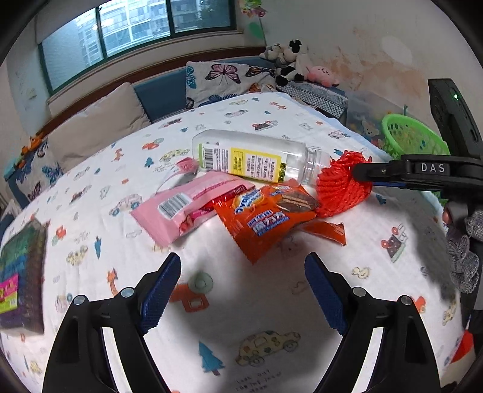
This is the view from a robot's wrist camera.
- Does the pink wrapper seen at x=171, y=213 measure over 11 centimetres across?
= no
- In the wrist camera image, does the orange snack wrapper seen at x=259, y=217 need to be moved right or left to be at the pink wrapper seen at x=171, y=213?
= left
